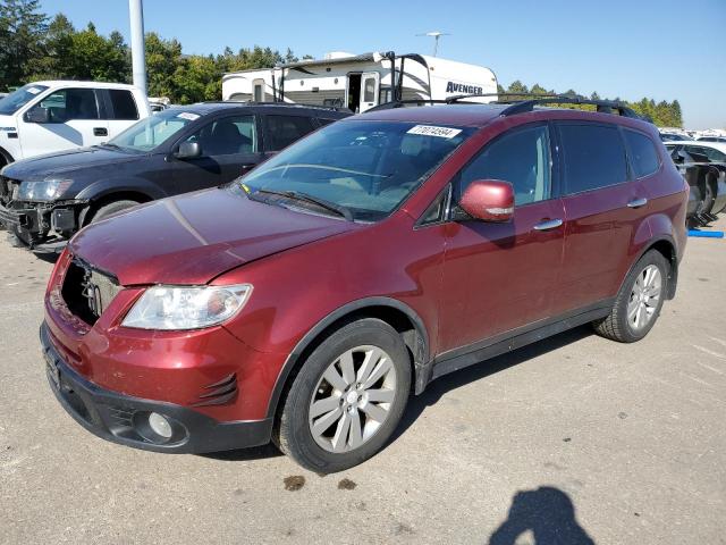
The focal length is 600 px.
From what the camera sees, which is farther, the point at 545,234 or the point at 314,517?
the point at 545,234

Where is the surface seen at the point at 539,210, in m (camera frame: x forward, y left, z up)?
(3.55, -1.05, 0.37)

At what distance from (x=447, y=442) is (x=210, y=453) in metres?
1.23

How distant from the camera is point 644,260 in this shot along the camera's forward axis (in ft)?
14.9

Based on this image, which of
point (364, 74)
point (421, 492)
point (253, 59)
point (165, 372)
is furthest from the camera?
point (253, 59)

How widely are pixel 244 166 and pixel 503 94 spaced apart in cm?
326

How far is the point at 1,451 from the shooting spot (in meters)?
2.88

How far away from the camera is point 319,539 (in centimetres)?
240

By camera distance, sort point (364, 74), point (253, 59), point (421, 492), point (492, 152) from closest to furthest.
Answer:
point (421, 492), point (492, 152), point (364, 74), point (253, 59)

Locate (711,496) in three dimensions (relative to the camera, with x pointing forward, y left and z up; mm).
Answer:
(2805, -1643, -1056)

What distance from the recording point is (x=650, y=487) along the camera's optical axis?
2859mm

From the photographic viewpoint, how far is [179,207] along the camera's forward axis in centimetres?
334

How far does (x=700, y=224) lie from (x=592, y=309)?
7.20 metres

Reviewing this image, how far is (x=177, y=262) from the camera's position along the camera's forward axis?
246 centimetres

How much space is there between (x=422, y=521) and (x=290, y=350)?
926mm

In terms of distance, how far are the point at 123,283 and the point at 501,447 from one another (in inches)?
80.8

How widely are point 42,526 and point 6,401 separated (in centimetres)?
123

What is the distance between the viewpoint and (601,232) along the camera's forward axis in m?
3.96

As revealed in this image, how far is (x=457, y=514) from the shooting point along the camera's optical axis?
259 centimetres

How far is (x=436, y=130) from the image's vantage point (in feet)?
11.4

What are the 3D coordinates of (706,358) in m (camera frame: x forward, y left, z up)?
(4.61, -2.66, -0.66)

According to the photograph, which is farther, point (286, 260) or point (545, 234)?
point (545, 234)

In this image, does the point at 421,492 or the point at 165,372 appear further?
the point at 421,492
